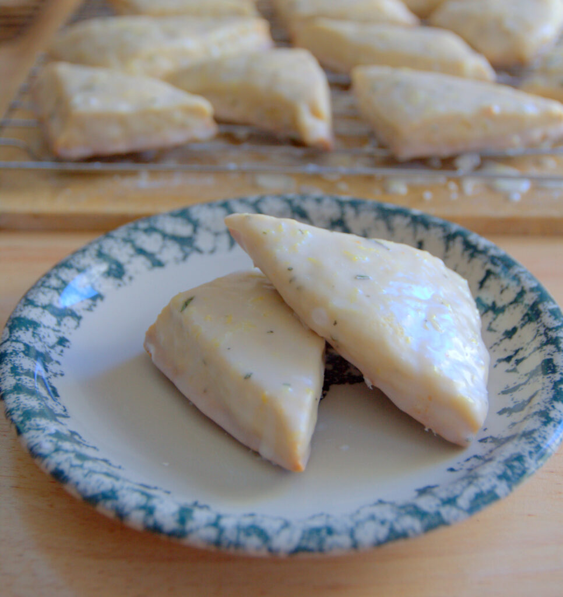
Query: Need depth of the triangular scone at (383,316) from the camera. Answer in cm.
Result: 30.0
